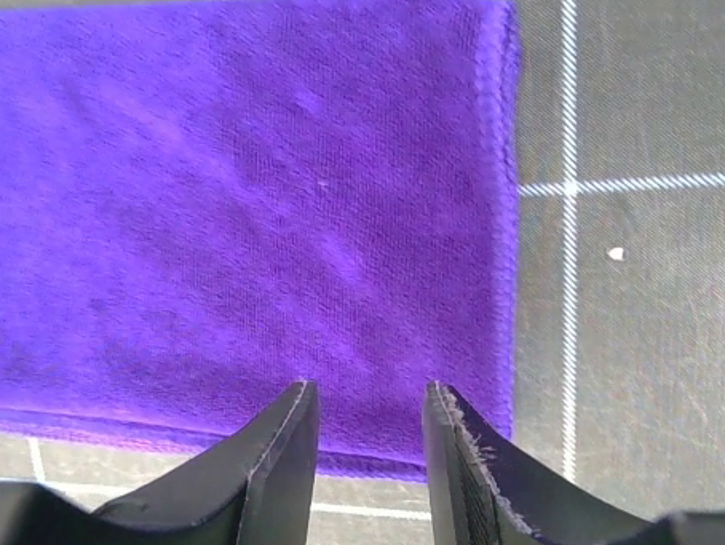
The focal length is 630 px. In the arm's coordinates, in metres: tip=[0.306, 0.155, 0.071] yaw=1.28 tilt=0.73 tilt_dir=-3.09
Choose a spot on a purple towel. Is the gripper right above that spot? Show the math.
Purple towel: at (149, 216)
Where the gripper would land: (418, 351)
Gap right in the picture ≈ -0.096 m
Gap up in the picture ≈ 0.041 m
Picture right, in the arm's axes = (cos(yaw), sin(yaw)) = (cos(1.28), sin(1.28)) = (0.287, 0.958)
Picture up, in the arm's axes = (-sin(yaw), cos(yaw)) = (-0.958, 0.287)
Move = gap right × picture right + gap up × picture up = -0.096 × (0.287, 0.958) + 0.041 × (-0.958, 0.287) = (-0.067, -0.080) m
New position = tip + move = (0.306, 0.155) + (-0.067, -0.080) = (0.239, 0.075) m
Length of the move = √((-0.067)² + (-0.080)²) = 0.104 m
Lined up (within 0.02 m)? 0.104 ≥ 0.02, so no
